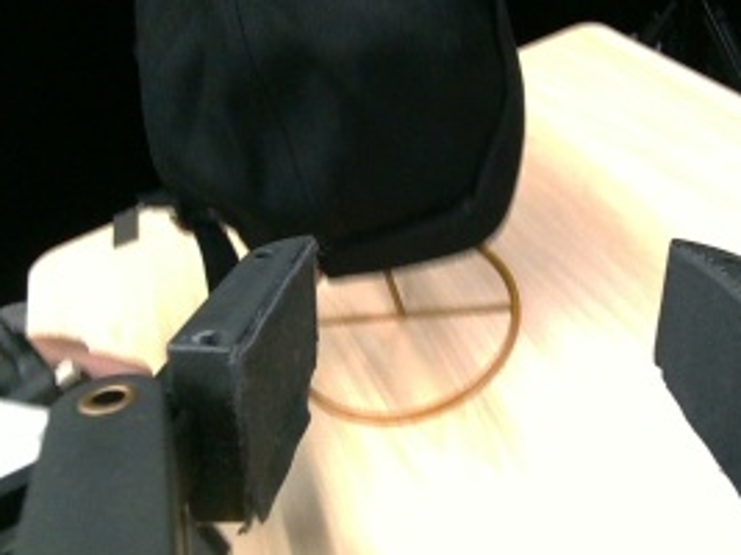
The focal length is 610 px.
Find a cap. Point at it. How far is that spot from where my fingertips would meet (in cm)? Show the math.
Where the fingertips would meet: at (476, 268), depth ≈ 11.2 cm
Cap: at (328, 79), depth ≈ 21.0 cm
Ahead = object depth − fingertip depth = 21.0 − 11.2 = 9.8 cm
Right of the fingertips ≈ -4.4 cm
Down from the fingertips ≈ -6.0 cm
Distance = √(ahead² + right² + down²) = √(9.8² + (-4.4)² + (-6.0)²) = 12.3 cm
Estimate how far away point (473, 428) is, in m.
0.336
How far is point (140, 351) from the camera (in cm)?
42.9
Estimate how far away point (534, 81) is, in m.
0.571
